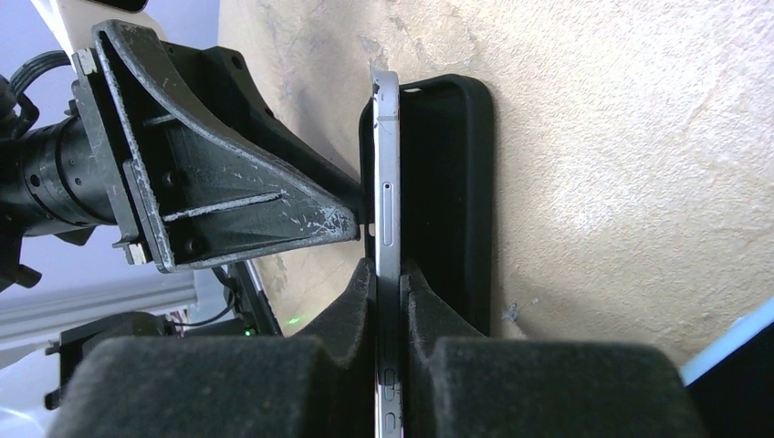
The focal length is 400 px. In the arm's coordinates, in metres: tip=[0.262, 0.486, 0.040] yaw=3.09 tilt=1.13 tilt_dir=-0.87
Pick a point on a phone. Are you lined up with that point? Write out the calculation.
Phone: at (385, 78)
Where the gripper would land if it went straight down: (434, 257)
Offset right in the image ~ 0.020 m, after correcting for the viewing angle (in raw pixels, the point is left of the landing spot)
Offset up in the image ~ 0.063 m
Image right, in the arm's axes = (cos(yaw), sin(yaw)) = (cos(3.09), sin(3.09)) = (-0.999, 0.052)
Image up, in the arm's axes = (-sin(yaw), cos(yaw)) = (-0.052, -0.999)
Move = offset right * image right + offset up * image up = 0.020 * (-0.999, 0.052) + 0.063 * (-0.052, -0.999) = (-0.023, -0.062) m
New position = tip + move = (0.262, 0.486) + (-0.023, -0.062) = (0.239, 0.424) m
Length of the move = sqrt((-0.023)**2 + (-0.062)**2) = 0.066 m
Lined up (within 0.02 m)? 0.066 >= 0.02, so no
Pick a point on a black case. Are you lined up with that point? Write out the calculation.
Black case: at (447, 111)
Where the gripper would land if it went straight down: (434, 257)
Offset right in the image ~ 0.007 m
Offset up in the image ~ 0.056 m
Image right, in the arm's axes = (cos(yaw), sin(yaw)) = (cos(3.09), sin(3.09)) = (-0.999, 0.052)
Image up, in the arm's axes = (-sin(yaw), cos(yaw)) = (-0.052, -0.999)
Move = offset right * image right + offset up * image up = 0.007 * (-0.999, 0.052) + 0.056 * (-0.052, -0.999) = (-0.010, -0.056) m
New position = tip + move = (0.262, 0.486) + (-0.010, -0.056) = (0.252, 0.430) m
Length of the move = sqrt((-0.010)**2 + (-0.056)**2) = 0.057 m
Lined up (within 0.02 m)? 0.057 >= 0.02, so no
